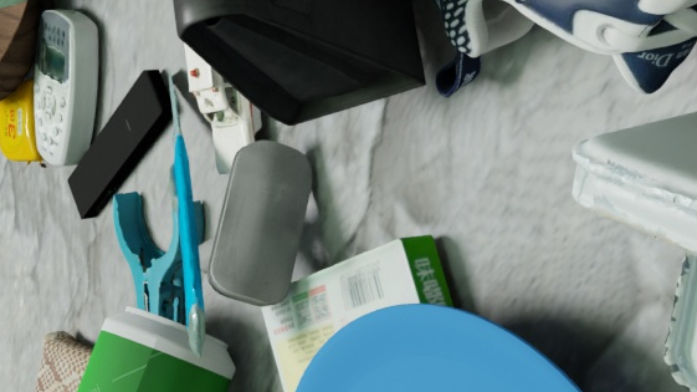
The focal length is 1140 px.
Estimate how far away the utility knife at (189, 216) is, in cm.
66.9
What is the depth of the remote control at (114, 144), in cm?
79.8
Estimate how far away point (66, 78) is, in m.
0.82
